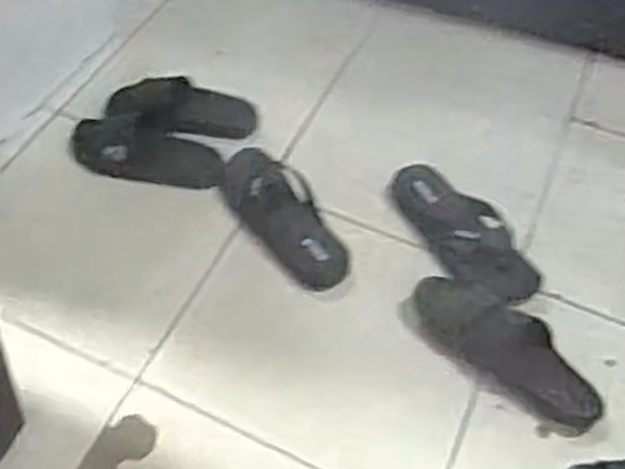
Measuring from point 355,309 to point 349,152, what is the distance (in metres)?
0.31

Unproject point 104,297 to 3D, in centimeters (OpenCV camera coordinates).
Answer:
(-30.8, 9.3, 129.4)

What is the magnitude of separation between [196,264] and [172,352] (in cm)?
16.6

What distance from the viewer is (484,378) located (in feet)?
4.08

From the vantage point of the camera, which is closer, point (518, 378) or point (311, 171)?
point (518, 378)

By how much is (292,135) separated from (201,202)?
20.8 cm

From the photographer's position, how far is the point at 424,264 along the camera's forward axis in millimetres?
1339

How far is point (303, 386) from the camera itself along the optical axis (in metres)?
1.21

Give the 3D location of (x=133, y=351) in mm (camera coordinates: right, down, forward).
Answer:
(-249, 160, 1223)

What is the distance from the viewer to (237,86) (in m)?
1.54

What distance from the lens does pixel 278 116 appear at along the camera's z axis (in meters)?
1.51

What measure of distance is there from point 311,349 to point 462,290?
0.763 ft

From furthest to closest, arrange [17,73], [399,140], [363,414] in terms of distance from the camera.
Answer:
[399,140] > [17,73] > [363,414]

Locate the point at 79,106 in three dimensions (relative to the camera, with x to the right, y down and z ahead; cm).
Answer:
(-40.2, -22.0, 147.7)

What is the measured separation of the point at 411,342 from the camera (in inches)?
49.94

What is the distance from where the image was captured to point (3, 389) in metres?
0.99

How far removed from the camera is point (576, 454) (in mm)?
1199

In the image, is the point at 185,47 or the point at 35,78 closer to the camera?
the point at 35,78

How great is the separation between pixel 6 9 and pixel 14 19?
0.03 m

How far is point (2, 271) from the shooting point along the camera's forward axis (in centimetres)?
127.8

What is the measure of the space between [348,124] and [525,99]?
35.2 cm

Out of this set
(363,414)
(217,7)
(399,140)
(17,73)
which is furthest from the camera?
(217,7)
